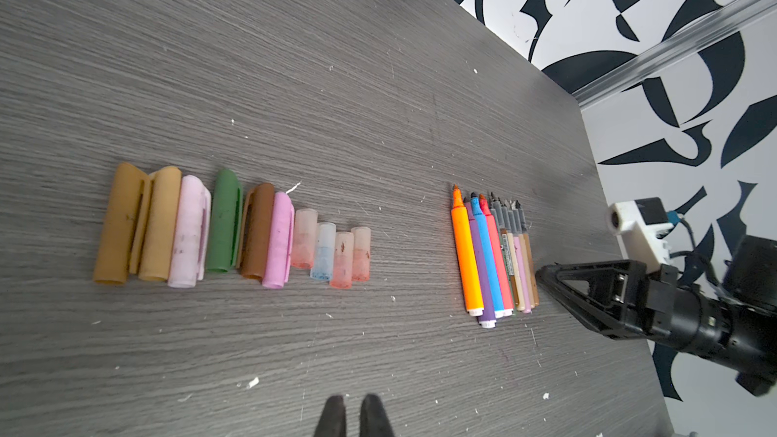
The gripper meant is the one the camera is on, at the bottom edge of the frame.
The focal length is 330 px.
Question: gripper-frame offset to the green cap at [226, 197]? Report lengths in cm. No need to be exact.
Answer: left by 7 cm, then up by 2 cm, then forward by 12 cm

